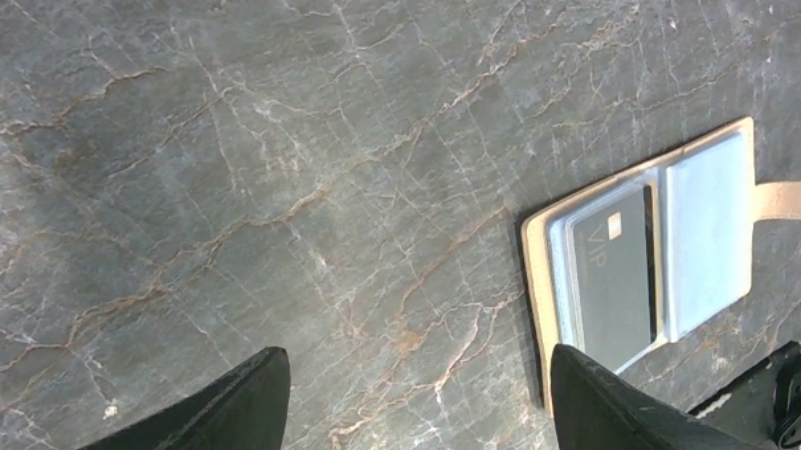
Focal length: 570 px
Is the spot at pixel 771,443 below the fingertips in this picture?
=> yes
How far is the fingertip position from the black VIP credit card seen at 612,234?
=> 141 mm
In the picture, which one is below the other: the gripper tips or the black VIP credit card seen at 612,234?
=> the gripper tips
